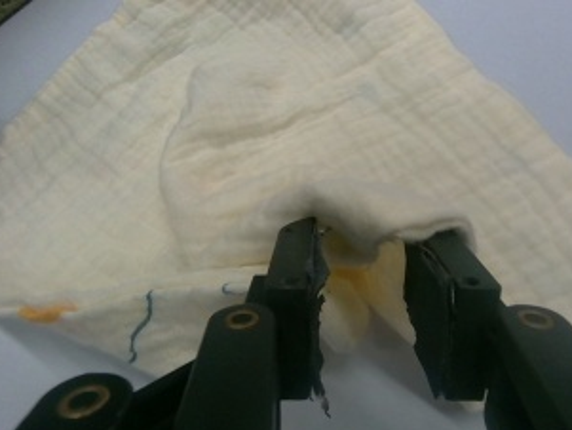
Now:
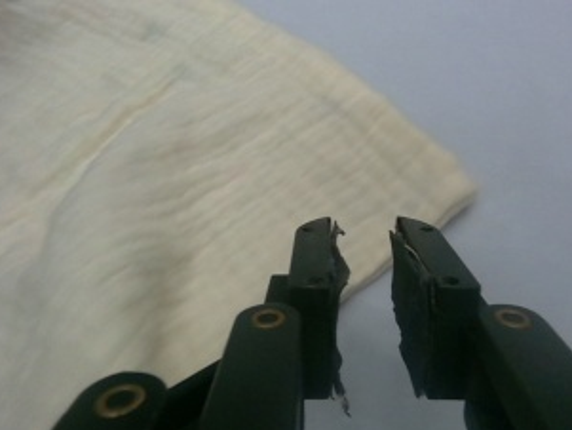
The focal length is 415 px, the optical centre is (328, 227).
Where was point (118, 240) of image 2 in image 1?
hidden
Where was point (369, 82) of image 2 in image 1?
[548, 137]
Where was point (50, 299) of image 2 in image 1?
hidden
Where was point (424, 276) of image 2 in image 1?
on the gripper
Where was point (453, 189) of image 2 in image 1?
out of view
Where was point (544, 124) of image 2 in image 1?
out of view
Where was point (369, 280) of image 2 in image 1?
hidden
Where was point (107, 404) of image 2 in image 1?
on the gripper
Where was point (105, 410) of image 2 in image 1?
on the gripper
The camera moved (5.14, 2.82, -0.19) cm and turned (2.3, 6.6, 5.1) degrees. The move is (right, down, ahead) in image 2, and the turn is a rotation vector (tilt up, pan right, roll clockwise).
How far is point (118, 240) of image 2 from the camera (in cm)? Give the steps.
Match in image 1: hidden, so can't triangulate
Depth ~ 16.6 cm
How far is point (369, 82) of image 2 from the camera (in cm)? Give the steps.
Match in image 1: (548, 137)
Lens distortion: small
Corrected for the turn = (548, 137) rotated by (-2.3, -6.6, -5.1) degrees = (481, 142)
Disparity in x = 481 - 369 = 112 px
Pixels from centre = 481 - 328 = 153 px
Depth = (focal length * move right - pixels from centre * move ahead) / disparity = (415 * 5.14 - 153 * (-0.19)) / 112 = (2133.1 - (-29.07)) / 112 = 2162.17 / 112 = 19.3 cm
